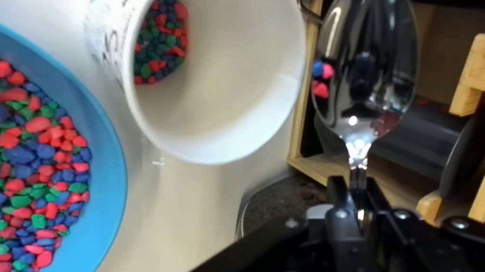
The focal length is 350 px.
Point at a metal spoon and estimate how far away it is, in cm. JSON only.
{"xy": [366, 50], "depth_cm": 13.8}
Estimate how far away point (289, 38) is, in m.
0.170
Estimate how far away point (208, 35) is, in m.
0.223
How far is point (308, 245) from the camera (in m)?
0.120
